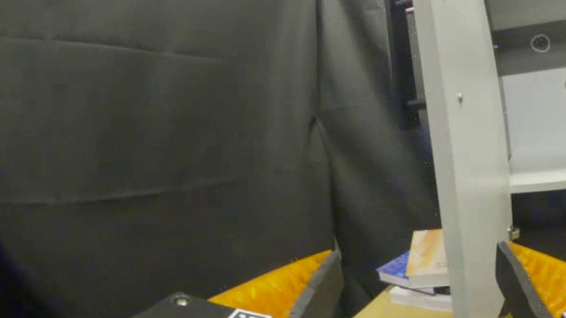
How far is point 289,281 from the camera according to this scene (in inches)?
5.38

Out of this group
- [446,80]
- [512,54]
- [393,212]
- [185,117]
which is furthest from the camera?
[393,212]

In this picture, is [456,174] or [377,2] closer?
[456,174]

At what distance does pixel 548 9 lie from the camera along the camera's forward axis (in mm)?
415

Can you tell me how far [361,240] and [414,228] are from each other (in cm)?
23.2

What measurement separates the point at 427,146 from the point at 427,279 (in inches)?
21.77

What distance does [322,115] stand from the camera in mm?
1206

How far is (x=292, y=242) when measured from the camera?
109.8 cm

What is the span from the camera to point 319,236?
117.2 cm

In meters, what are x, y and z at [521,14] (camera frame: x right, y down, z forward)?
(0.521, -0.369, 0.470)

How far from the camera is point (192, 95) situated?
0.876 metres

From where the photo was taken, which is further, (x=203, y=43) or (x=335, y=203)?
(x=335, y=203)

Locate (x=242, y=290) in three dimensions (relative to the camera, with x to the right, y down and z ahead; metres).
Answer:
(-0.024, 0.064, 0.125)

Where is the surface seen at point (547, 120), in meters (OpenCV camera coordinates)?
(0.561, -0.073, 0.484)

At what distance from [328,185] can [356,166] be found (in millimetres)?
149

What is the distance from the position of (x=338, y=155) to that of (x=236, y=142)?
1.371ft

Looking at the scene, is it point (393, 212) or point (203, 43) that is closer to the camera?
point (203, 43)

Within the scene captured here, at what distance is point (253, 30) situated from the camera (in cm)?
101.9

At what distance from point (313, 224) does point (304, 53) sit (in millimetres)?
752

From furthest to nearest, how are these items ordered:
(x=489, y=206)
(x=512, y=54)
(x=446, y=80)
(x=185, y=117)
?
(x=185, y=117) > (x=512, y=54) > (x=489, y=206) > (x=446, y=80)

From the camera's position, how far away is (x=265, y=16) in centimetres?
105.0

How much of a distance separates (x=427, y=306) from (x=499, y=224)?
437 millimetres

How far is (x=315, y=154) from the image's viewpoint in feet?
3.882
